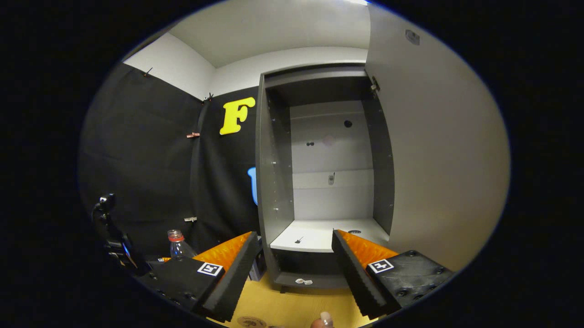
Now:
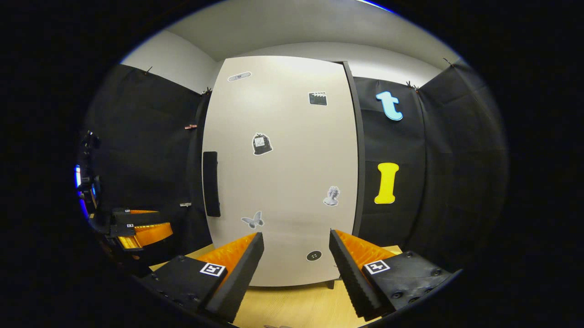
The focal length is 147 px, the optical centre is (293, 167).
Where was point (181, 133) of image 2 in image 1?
[183, 141]
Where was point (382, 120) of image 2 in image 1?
hidden
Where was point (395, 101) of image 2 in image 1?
hidden
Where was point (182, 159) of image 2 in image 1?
[185, 170]
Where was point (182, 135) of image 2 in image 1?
[184, 144]
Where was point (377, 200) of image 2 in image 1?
hidden
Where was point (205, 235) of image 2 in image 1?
hidden
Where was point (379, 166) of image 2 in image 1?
hidden
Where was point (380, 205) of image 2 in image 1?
hidden
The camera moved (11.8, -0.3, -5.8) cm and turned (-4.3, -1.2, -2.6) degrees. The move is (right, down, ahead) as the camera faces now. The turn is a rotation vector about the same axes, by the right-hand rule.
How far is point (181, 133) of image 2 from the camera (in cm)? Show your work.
In image 1: (183, 141)
Lens distortion: too large to triangulate
Estimated depth ≈ 89.4 cm
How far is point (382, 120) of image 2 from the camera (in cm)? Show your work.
In image 1: hidden, so can't triangulate
Estimated depth ≈ 77.9 cm
